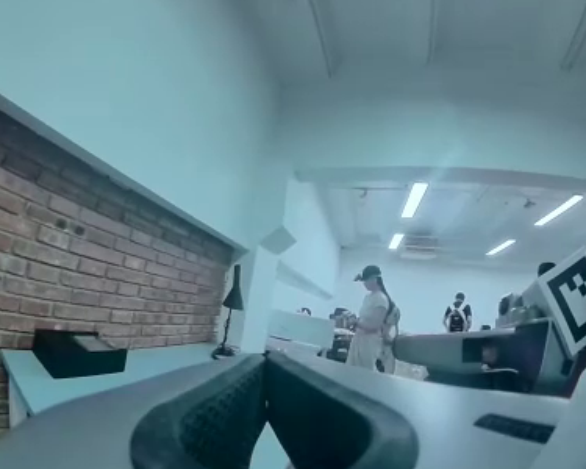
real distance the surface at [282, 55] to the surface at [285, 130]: 2.4 ft
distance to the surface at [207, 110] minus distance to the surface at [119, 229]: 1.0 ft
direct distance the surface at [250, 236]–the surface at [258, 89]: 3.8 ft
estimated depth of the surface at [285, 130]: 6.6 ft
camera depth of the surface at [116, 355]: 1.9 ft
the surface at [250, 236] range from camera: 5.4 ft
